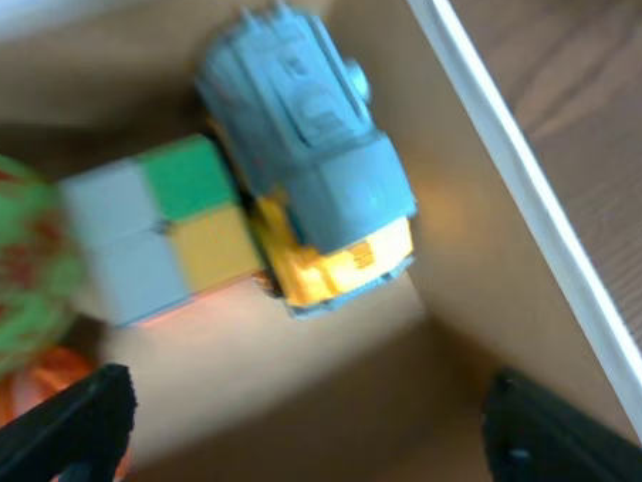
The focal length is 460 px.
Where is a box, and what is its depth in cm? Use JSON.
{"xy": [46, 78], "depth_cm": 14.5}
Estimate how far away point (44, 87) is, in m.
0.148
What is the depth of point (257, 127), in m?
0.145
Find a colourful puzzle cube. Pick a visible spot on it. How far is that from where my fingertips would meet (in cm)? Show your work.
Where the fingertips would meet: at (295, 390), depth ≈ 9.5 cm
Colourful puzzle cube: at (162, 228), depth ≈ 14.6 cm
Ahead = object depth − fingertip depth = 14.6 − 9.5 = 5.1 cm
Right of the fingertips ≈ -4.2 cm
Down from the fingertips ≈ -3.3 cm
Distance = √(ahead² + right² + down²) = √(5.1² + (-4.2)² + (-3.3)²) = 7.4 cm
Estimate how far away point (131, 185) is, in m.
0.146
